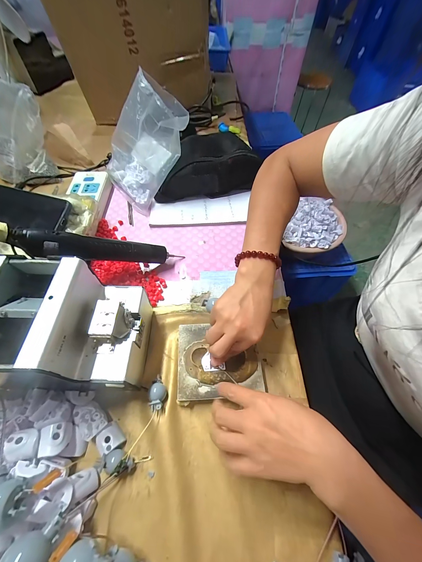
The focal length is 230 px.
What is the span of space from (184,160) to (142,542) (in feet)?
1.966

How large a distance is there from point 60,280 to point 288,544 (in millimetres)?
377

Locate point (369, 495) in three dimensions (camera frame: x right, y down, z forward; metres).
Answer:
(0.125, 0.169, 0.178)

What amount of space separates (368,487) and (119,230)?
538 mm

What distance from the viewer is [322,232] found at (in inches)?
34.30

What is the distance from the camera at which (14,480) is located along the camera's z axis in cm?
22.3

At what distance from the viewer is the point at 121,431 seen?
291 millimetres

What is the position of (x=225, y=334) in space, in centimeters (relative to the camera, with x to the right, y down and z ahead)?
(1.8, 6.3, 26.7)

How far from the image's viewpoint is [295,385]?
0.328 metres

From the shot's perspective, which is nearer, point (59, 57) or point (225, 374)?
point (225, 374)

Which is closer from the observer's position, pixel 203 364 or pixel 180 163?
pixel 203 364

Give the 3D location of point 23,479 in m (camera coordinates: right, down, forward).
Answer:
(-0.188, 0.199, 0.226)

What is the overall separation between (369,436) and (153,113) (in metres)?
0.674

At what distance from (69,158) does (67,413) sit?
674 mm

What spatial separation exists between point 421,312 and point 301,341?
294 millimetres

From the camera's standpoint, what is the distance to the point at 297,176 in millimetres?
314

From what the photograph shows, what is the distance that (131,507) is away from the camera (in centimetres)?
25.8

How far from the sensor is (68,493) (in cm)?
23.6

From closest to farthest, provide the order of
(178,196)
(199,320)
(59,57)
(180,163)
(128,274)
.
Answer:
(199,320), (128,274), (180,163), (178,196), (59,57)

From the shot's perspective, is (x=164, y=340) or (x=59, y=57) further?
(x=59, y=57)

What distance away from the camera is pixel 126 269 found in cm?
42.0

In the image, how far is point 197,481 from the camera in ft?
0.882

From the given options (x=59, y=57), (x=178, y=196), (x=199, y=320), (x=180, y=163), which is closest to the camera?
(x=199, y=320)
